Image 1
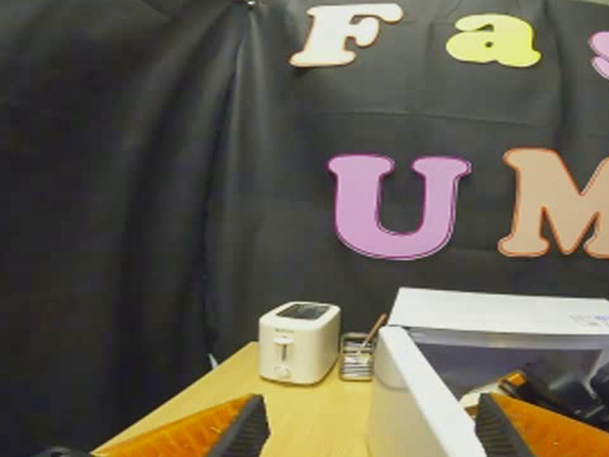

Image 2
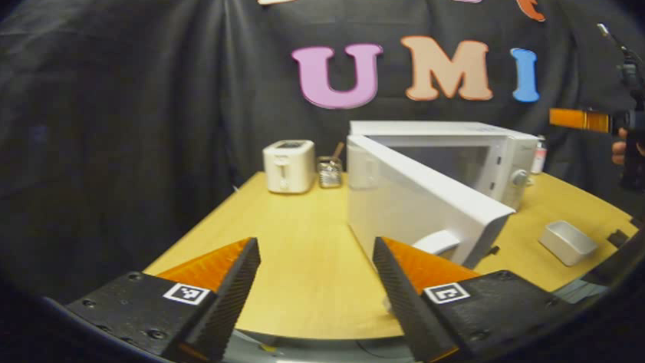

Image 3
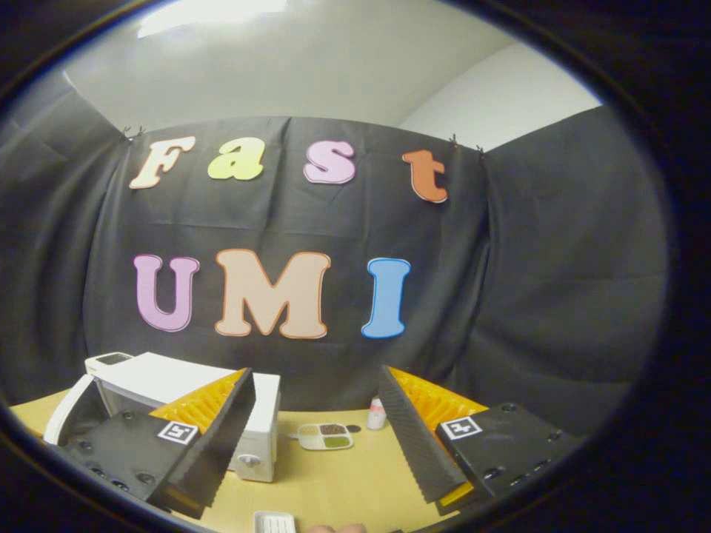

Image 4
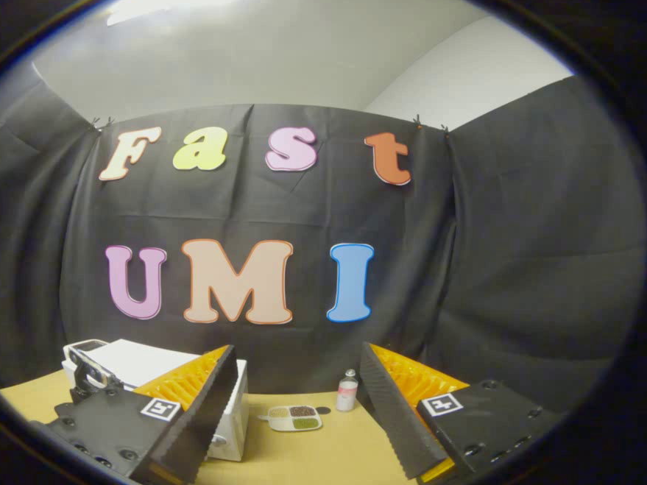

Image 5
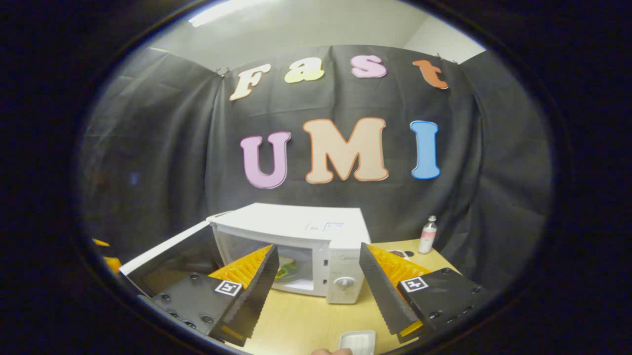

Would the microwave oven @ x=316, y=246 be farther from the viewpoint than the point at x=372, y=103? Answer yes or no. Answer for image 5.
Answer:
No
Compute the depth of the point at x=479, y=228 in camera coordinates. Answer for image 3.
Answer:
Looks like 933 mm.
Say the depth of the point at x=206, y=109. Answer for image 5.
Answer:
It's about 761 mm away.
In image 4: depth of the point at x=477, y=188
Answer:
Around 818 mm.
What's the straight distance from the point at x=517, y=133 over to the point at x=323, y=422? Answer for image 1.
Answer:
Somewhere around 785 mm.
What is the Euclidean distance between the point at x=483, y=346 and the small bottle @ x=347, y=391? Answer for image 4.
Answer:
About 518 mm.
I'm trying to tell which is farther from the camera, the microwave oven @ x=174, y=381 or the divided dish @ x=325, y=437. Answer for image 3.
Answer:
I'd go with the divided dish.
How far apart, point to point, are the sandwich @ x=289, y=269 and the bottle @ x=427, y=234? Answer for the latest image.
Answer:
~577 mm
